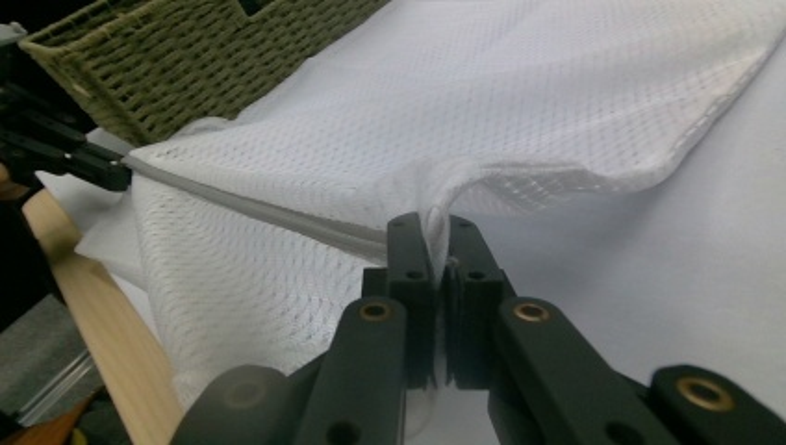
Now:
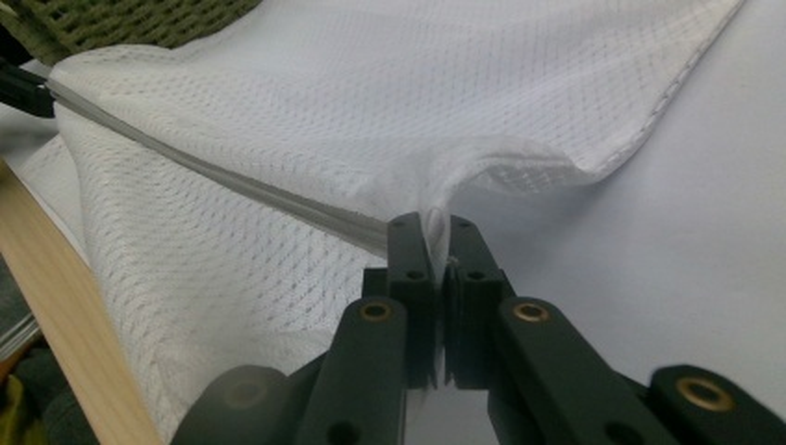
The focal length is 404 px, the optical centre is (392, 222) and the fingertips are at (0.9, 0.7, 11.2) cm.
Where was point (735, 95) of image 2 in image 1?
[767, 158]
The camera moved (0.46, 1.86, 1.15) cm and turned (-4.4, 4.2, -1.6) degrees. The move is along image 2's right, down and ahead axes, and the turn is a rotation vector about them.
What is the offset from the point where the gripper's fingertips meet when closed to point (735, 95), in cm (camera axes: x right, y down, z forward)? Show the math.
Match in image 1: (767, 158)
Lens distortion: small
Without the rotation = (767, 158) rotated by (4.4, -4.2, 1.6) degrees = (722, 140)
Parallax in y = 140 - 95 = 45 px
Pixels from centre = 140 - 222 = -82 px
Depth = (focal length · move down - pixels from centre · move ahead) / parallax = (404 · 1.86 - (-82) · 1.15) / 45 = (751.44 - (-94.3)) / 45 = 845.74 / 45 = 18.8 cm
Right of the camera ≈ 16.1 cm
Down from the camera ≈ -6.0 cm
Offset = (right, down, depth) - fingertips = (16.1, -6.0, 18.8) - (0.9, 0.7, 11.2) = (15.2, -6.7, 7.6) cm
Between the fingers? no
